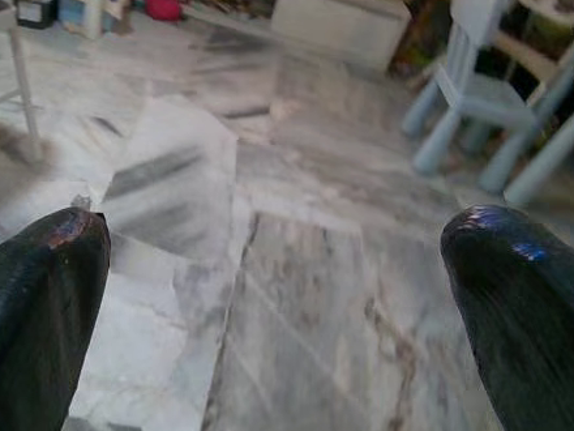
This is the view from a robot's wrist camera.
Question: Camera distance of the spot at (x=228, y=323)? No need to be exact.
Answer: That's 44 in.

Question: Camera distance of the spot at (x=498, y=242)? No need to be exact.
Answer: That's 3 in.

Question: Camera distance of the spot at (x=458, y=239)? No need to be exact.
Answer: That's 4 in.

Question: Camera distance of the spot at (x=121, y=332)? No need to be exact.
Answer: That's 40 in.

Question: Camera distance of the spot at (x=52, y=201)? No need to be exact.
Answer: That's 47 in.

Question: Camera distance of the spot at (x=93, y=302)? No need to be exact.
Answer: That's 4 in.

